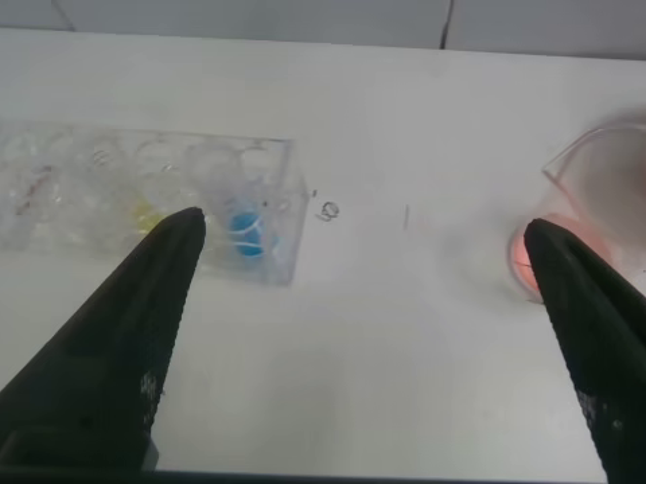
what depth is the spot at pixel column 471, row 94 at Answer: 399 millimetres
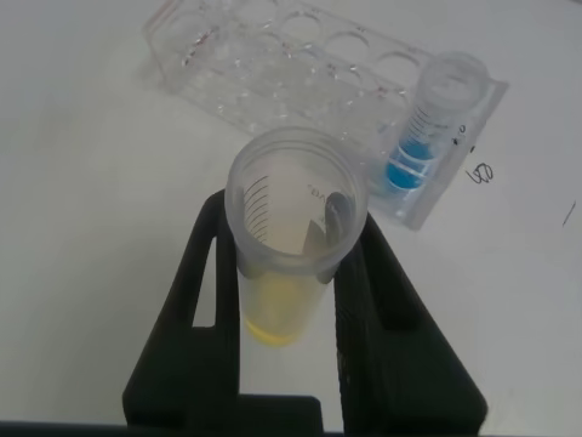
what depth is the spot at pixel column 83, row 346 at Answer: 272 millimetres
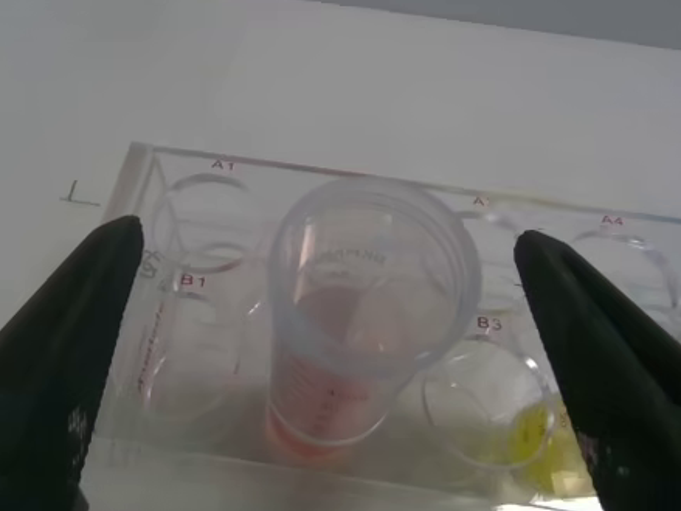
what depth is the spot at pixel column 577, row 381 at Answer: 98 millimetres
